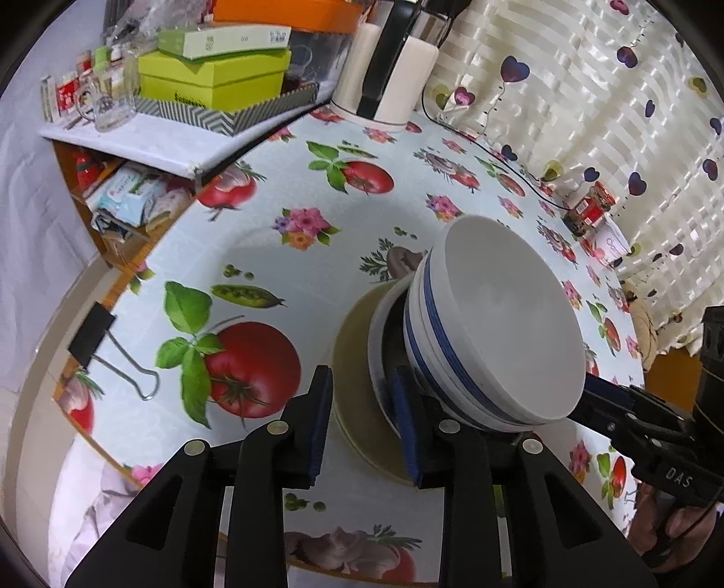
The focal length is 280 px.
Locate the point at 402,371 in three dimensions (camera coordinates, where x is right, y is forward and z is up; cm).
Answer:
(1.7, 11.1, -2.7)

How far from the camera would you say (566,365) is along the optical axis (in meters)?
0.11

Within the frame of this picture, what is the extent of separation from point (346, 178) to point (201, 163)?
173 mm

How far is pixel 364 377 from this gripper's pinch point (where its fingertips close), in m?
0.03

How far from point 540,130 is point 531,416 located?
2.113 feet

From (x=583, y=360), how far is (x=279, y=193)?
0.28m

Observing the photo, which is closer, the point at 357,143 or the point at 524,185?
the point at 357,143

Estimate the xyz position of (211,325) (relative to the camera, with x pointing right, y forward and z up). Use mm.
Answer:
(-104, 175, -15)

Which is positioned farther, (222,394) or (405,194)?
(405,194)

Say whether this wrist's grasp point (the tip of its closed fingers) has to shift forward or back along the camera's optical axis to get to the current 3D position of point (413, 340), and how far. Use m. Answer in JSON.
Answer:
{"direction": "back", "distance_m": 0.019}

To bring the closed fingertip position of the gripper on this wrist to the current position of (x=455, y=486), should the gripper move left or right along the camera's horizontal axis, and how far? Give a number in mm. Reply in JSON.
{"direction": "right", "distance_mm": 23}

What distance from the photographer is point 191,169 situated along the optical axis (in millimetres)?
246

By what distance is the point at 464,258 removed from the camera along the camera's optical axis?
123 mm

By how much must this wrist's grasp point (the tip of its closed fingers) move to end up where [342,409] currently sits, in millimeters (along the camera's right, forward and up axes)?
(-9, 13, -23)

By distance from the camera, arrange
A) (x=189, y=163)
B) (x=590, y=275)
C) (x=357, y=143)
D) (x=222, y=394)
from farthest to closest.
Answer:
1. (x=590, y=275)
2. (x=357, y=143)
3. (x=189, y=163)
4. (x=222, y=394)

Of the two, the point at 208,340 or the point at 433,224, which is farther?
the point at 433,224

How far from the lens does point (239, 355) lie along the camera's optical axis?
0.564 ft

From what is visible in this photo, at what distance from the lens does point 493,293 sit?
0.459 ft

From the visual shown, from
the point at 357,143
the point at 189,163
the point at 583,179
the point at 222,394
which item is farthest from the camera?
the point at 583,179

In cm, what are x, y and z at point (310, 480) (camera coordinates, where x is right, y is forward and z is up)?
(-1.4, 6.5, -4.9)

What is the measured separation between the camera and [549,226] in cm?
42.8

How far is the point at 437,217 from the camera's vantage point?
30.7cm

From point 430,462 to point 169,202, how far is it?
647mm

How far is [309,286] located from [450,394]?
0.14 meters

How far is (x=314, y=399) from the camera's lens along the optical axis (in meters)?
0.09

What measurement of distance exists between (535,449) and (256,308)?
185 millimetres

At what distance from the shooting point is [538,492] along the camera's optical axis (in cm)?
4.6
